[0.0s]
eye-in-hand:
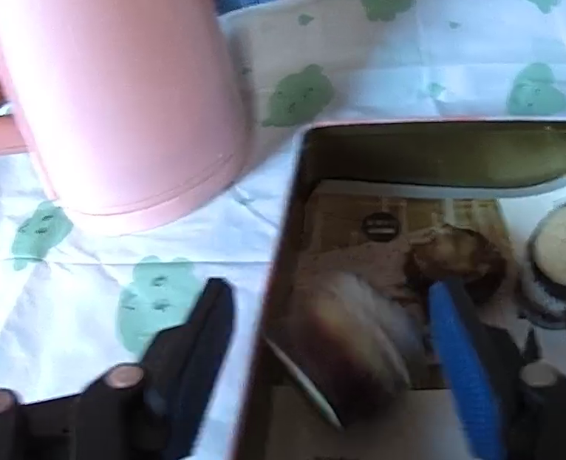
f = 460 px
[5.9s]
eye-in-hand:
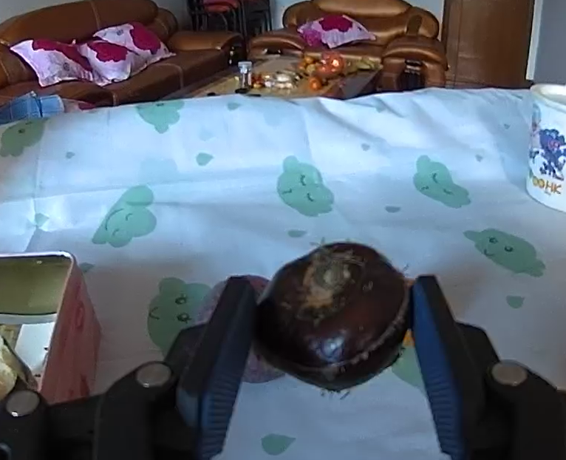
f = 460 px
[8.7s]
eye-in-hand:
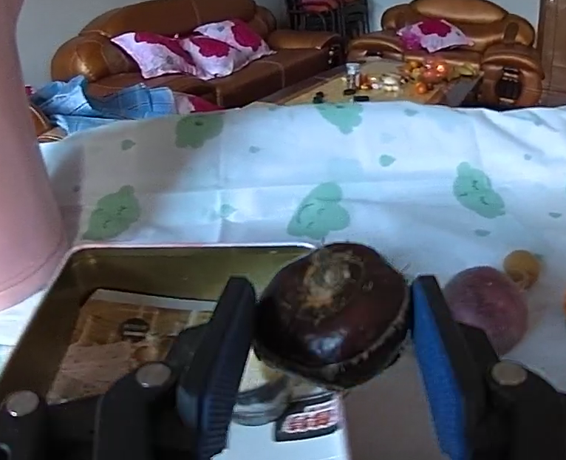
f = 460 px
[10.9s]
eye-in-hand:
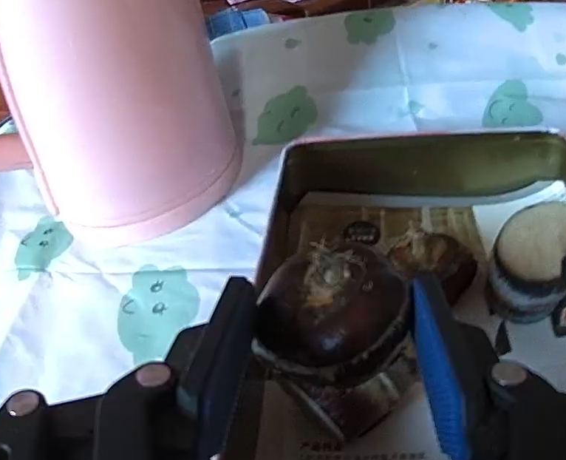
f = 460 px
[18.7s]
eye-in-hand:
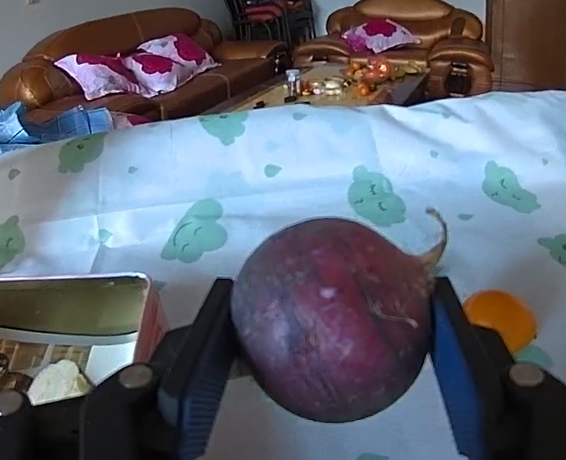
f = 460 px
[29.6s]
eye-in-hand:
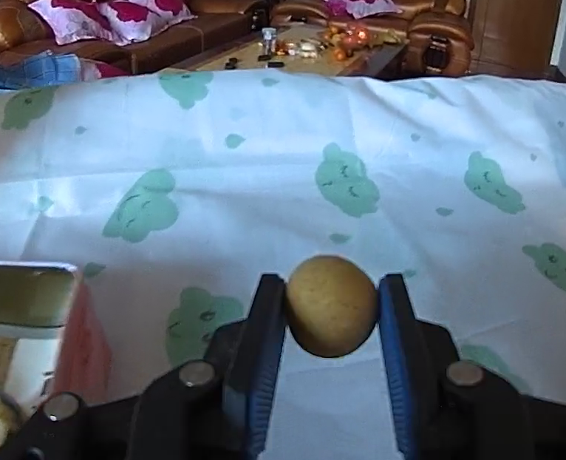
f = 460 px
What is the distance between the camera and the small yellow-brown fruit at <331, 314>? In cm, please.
10.8
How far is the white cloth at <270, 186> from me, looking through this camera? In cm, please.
31.8
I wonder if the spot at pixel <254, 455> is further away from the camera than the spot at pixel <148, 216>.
No.
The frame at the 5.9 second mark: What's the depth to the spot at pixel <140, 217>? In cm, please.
33.5
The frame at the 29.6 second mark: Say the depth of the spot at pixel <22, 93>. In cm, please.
31.7
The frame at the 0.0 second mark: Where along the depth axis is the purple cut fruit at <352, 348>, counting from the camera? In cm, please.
10.1
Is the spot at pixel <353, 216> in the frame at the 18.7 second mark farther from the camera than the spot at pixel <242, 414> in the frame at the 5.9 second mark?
Yes.
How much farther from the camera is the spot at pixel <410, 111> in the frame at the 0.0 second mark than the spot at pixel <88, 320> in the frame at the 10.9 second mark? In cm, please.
7.6
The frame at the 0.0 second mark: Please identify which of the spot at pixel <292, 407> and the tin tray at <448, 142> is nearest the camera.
spot at pixel <292, 407>
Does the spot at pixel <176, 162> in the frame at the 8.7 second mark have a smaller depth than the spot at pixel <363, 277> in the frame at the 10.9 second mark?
No.
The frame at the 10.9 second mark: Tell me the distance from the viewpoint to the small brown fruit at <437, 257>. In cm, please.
18.1
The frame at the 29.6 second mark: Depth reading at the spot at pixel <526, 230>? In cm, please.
28.4
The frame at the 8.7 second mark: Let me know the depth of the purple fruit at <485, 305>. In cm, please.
20.3
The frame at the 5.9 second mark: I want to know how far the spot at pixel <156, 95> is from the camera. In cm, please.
249.9
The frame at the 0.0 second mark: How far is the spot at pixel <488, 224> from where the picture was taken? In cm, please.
20.1
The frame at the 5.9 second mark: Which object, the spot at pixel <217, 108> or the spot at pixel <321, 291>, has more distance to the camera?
spot at pixel <217, 108>
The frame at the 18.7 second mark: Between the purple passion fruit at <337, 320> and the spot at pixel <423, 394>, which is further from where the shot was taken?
spot at pixel <423, 394>
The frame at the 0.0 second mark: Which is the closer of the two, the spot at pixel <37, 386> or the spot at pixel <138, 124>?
spot at pixel <37, 386>
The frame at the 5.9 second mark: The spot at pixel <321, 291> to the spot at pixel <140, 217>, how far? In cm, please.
25.1
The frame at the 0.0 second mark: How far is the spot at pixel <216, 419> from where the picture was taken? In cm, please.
15.8
